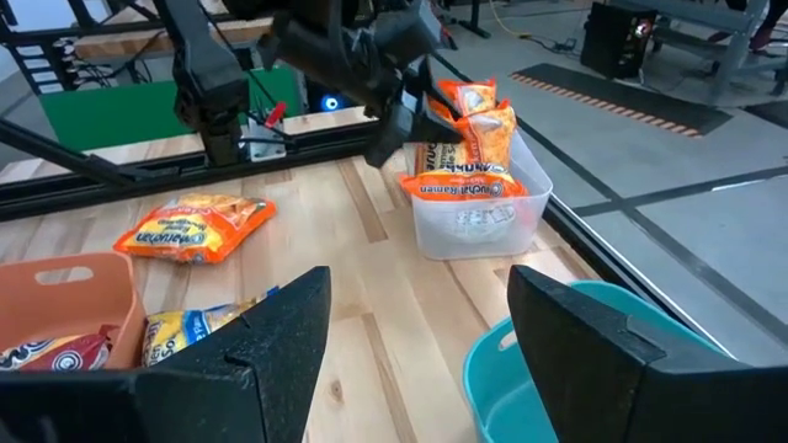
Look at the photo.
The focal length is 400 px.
Operator: How far does the hand have to reach forward to get level with the teal tub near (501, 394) (m)? No need to be exact. Format: JSON
Robot: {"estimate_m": 0.14}
Operator: Must the jaws be moved left so they line up with the teal tub? Format: JSON
Robot: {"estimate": false}
Operator: How far is it, along the gripper's heading, from the fingertips to the orange packet near (472, 182) (m)? No need to be exact. Format: JSON
Robot: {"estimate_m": 0.27}
Operator: is the orange packet near (472, 182) more right than the gripper fingers
Format: JSON
Robot: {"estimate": true}
Operator: Quick one: in the hand's frame, is the teal tub up or down from the tool line, and how far (m)? No need to be exact. Format: JSON Use signs: + is up.
Robot: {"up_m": -0.17}
